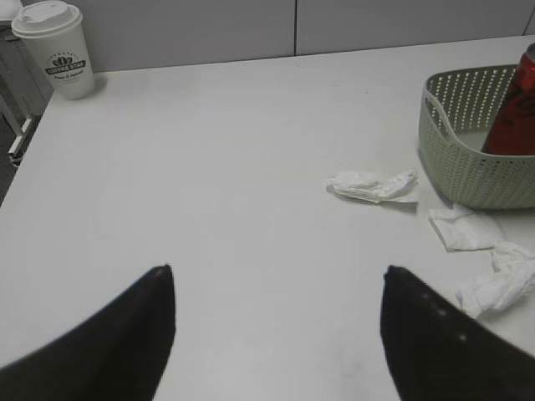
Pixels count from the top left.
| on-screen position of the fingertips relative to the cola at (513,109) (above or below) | below |
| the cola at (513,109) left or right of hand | right |
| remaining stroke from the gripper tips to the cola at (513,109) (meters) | 0.32 |
